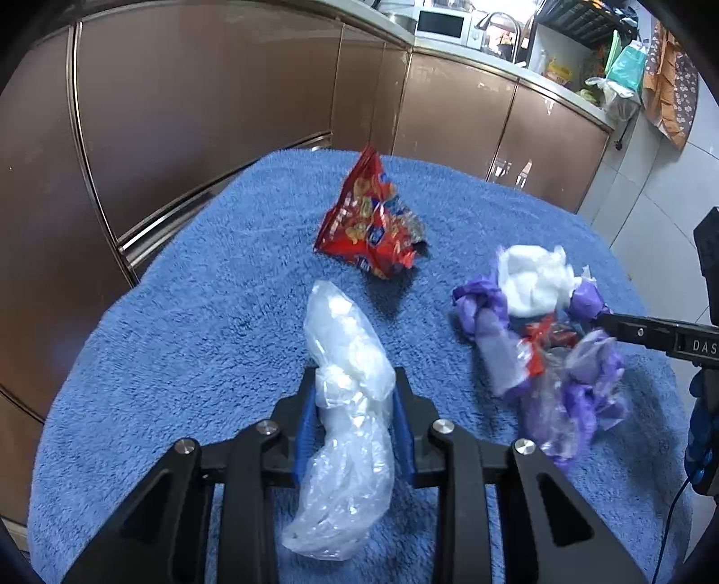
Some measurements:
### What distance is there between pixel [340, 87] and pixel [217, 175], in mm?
about 417 mm

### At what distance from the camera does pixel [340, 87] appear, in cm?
about 53.4 cm

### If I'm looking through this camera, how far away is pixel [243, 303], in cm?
about 16.9 cm

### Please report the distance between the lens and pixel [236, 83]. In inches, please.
about 11.4 in

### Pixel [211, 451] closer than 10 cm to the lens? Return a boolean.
true

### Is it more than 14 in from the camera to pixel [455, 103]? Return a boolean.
true

